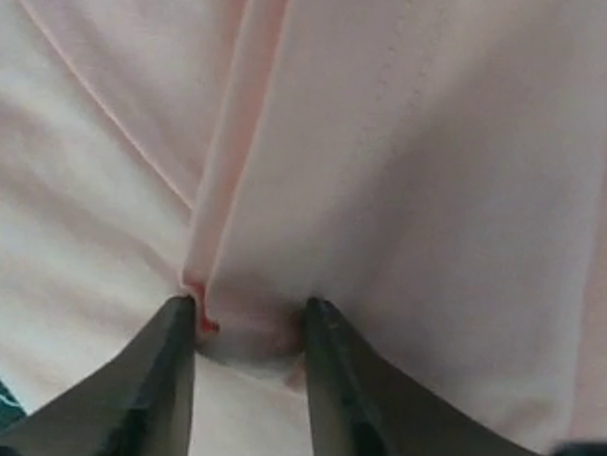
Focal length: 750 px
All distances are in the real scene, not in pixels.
**I'm wondering how far the point at [31, 211] is from the point at [404, 334]. Reply in plain English.**
Just about 7.4 cm.

**the depth at the point at [140, 422]? Reply in plain English.**
The depth is 8.5 cm.

**Estimate how far from the lens the point at [150, 376] is. Reply in plain English.**
The point at [150, 376] sits about 10.0 cm away.

**Estimate how far the point at [150, 376] lies from the point at [288, 345] in the physical scene. Reply in plain English.**
I'd say 4.5 cm.

**Check: the point at [508, 77] nearer than 6 cm to camera? Return a boolean.**
False

**What depth does the camera see the point at [288, 345] at? Reply in plain English.**
Roughly 14.2 cm from the viewpoint.

**What is the distance between the point at [508, 77] and the point at [140, 422], measured point to point? Reply in plain English.**
Roughly 7.7 cm.

